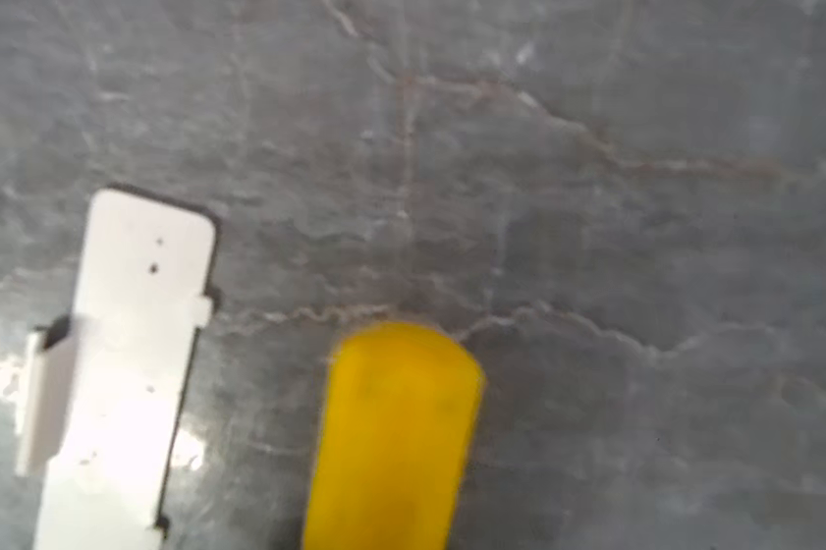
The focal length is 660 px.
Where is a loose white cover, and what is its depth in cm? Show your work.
Pixel: (117, 390)
Edges: (27, 374), (181, 410)
Span in pixels = √((181 - 27)² + (410 - 374)²) = 158 px
Actual span ≈ 2.1 cm
Distance = focal length · actual span / span in pixels = 660 · 2.1 / 158 = 8.8 cm
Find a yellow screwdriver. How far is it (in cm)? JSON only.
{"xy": [382, 522], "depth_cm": 8.0}
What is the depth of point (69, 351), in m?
0.09
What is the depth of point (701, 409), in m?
0.09
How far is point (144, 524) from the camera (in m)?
0.10
